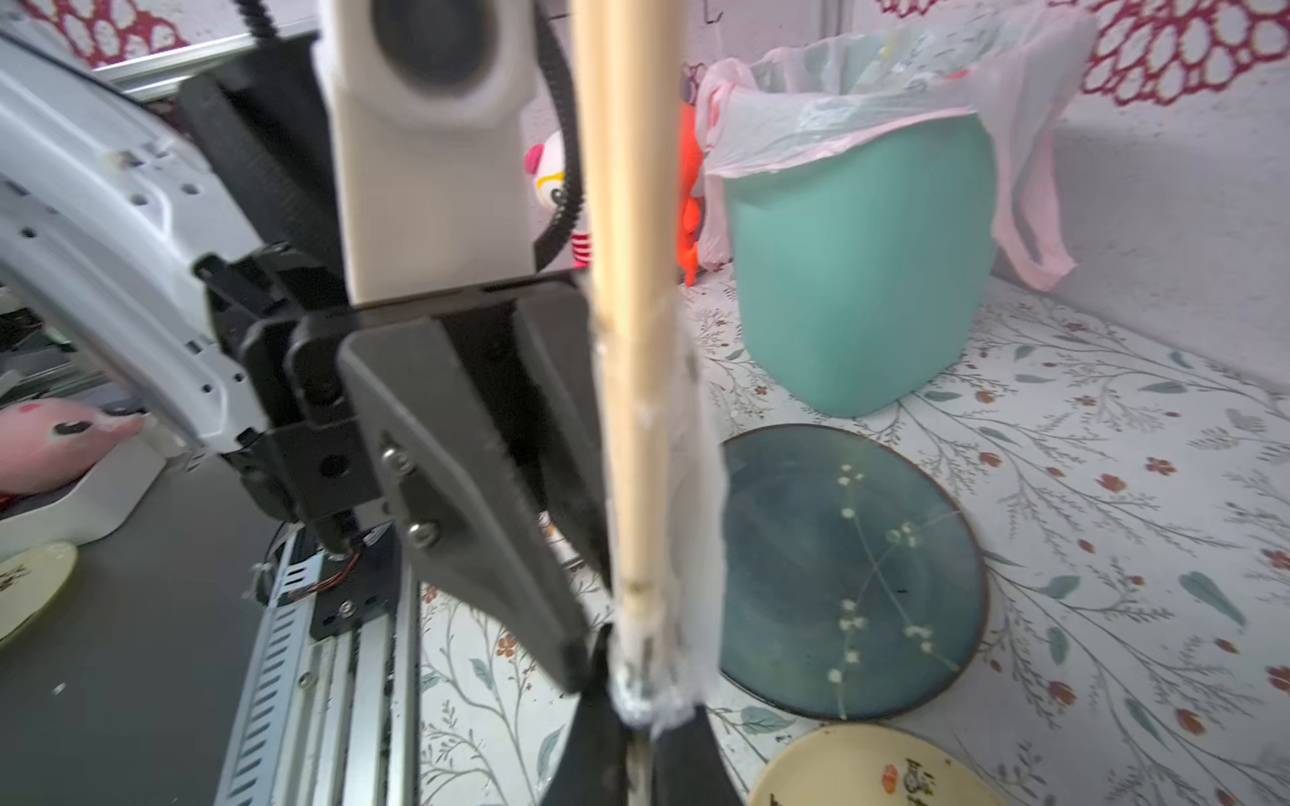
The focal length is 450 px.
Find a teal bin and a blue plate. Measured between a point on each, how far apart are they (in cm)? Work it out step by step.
Teal bin: pixel (862, 242), depth ~ 31.7 cm
Blue plate: pixel (853, 555), depth ~ 33.0 cm
Difference in the image plane ~ 21.0 cm
Depth difference = 33.0 - 31.7 = 1.3 cm
Straight-line distance = sqrt(difference in the image plane**2 + depth difference**2) = sqrt(21.0**2 + 1.3**2) = 21.0 cm
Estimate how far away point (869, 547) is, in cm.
33.2
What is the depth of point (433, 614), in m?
0.375
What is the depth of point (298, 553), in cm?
45.1
